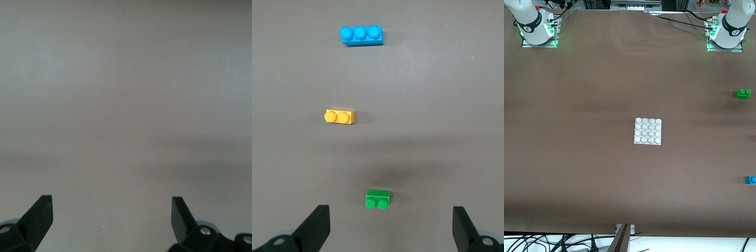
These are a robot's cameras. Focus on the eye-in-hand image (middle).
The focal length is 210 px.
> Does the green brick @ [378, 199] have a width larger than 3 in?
No
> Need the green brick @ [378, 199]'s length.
2.6 in, roughly.
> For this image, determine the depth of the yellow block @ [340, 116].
Approximately 20.0 in.
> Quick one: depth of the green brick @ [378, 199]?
22.0 in or so.
